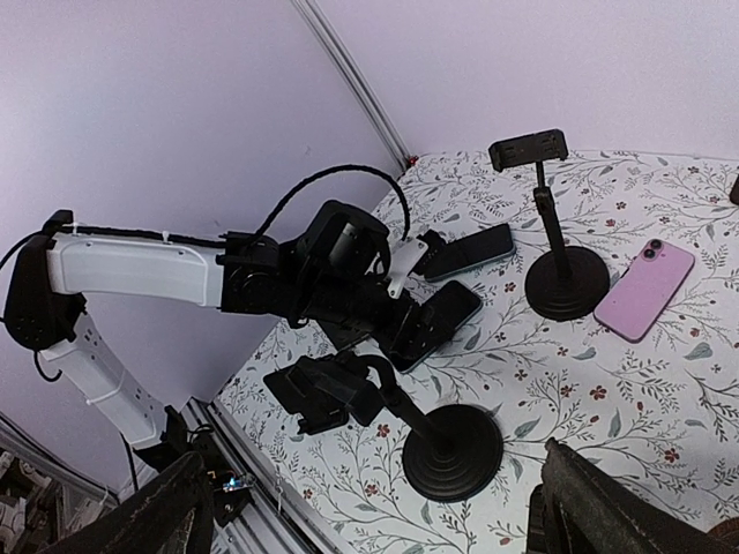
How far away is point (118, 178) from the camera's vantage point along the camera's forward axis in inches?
22.35

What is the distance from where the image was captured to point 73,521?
24.76 inches

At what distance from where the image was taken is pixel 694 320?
326mm

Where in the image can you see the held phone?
(434, 320)

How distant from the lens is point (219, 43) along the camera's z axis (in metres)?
0.627

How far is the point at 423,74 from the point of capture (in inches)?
28.26

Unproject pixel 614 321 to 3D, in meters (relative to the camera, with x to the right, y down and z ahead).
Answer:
(0.273, 0.052, 0.380)

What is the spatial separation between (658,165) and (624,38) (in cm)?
20.4

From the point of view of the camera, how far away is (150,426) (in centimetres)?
41.8

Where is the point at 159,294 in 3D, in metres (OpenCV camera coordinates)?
(-0.200, 0.019, 0.338)

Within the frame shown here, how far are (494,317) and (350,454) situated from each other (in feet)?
0.825

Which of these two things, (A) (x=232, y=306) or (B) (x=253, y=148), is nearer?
(A) (x=232, y=306)

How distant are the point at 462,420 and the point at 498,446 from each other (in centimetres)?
5.2

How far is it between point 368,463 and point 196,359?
448mm

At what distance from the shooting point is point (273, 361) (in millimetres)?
662

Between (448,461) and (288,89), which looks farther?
(288,89)

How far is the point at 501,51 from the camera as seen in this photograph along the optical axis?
0.568m

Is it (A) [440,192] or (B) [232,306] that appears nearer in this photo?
(B) [232,306]
